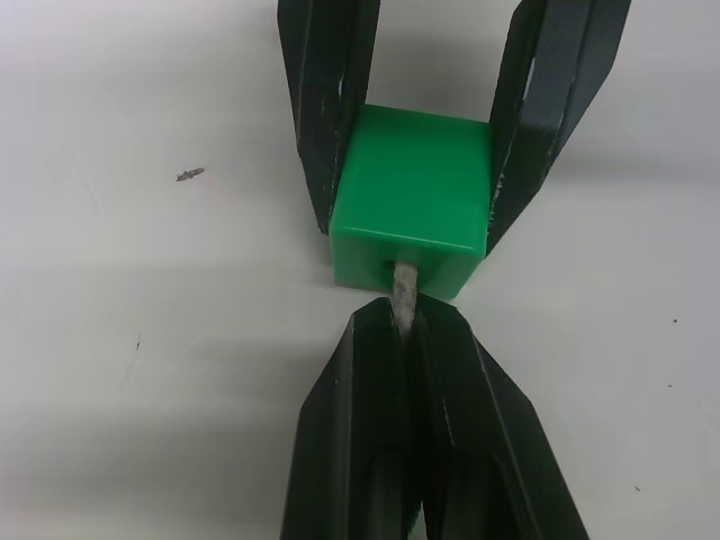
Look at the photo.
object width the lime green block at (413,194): 0.03 m
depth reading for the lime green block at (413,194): 0.08 m
